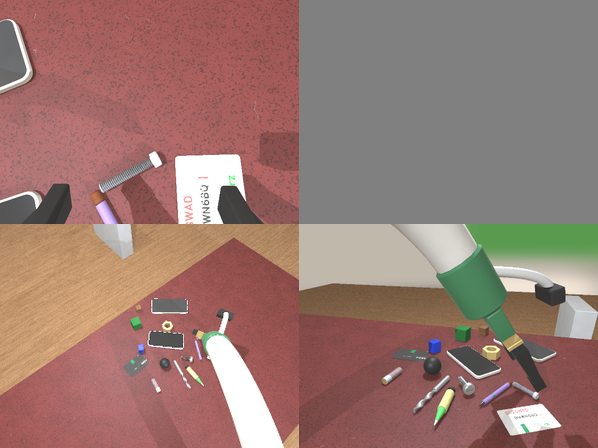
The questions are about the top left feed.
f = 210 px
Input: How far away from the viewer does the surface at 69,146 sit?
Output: 185 millimeters
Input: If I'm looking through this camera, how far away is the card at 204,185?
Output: 170 millimeters
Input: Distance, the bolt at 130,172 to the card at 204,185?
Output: 61 millimeters
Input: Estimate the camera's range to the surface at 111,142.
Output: 184 millimeters
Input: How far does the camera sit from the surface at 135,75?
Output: 200 millimeters
